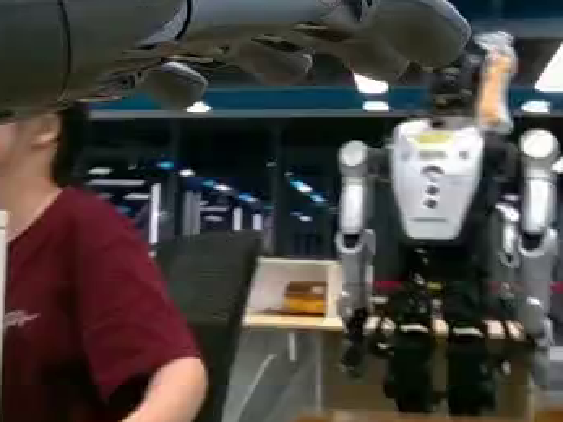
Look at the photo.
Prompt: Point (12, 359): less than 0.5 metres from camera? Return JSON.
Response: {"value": false}

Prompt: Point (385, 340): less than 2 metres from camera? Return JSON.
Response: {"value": false}

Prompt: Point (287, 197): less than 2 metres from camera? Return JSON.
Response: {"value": false}

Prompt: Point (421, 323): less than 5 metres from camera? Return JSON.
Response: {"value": true}

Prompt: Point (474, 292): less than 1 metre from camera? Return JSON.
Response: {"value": false}

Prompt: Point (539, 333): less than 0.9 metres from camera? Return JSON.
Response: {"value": false}

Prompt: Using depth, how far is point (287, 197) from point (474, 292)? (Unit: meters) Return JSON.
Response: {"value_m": 2.34}

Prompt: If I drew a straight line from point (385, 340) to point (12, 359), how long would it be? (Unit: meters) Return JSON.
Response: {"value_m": 1.67}

